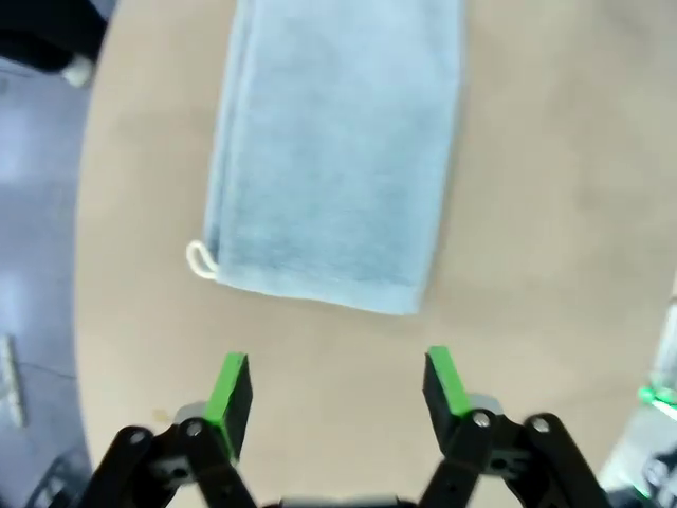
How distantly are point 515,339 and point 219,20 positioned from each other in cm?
36.3

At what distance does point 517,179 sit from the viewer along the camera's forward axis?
0.908 feet

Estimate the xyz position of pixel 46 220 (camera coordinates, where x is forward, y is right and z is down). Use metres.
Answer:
(1.201, -1.149, -0.158)

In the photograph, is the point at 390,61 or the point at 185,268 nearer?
the point at 390,61

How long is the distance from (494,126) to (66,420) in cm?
196.3

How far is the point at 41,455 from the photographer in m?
1.422

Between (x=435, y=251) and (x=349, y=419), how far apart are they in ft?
0.534

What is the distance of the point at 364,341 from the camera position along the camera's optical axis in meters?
0.304

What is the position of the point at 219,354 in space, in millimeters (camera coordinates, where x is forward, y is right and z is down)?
(309, -100, 79)

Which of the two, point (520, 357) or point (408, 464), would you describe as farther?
point (408, 464)

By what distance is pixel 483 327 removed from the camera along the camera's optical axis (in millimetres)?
300

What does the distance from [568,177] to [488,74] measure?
10.7cm

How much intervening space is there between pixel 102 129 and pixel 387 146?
24.3 centimetres

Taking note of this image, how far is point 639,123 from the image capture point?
26.1 cm

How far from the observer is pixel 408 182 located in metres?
0.278

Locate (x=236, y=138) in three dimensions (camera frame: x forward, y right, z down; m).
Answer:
(0.275, -0.076, -0.093)

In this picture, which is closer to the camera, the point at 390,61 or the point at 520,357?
the point at 390,61

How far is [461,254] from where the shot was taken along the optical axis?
29.0cm

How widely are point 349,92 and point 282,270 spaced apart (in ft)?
0.472

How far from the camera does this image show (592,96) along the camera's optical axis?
0.851 feet

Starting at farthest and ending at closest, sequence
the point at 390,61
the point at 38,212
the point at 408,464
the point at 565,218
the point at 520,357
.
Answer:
the point at 38,212
the point at 408,464
the point at 520,357
the point at 565,218
the point at 390,61

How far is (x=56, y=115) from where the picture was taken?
112.5 centimetres

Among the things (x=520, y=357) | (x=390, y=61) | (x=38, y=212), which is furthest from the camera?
(x=38, y=212)
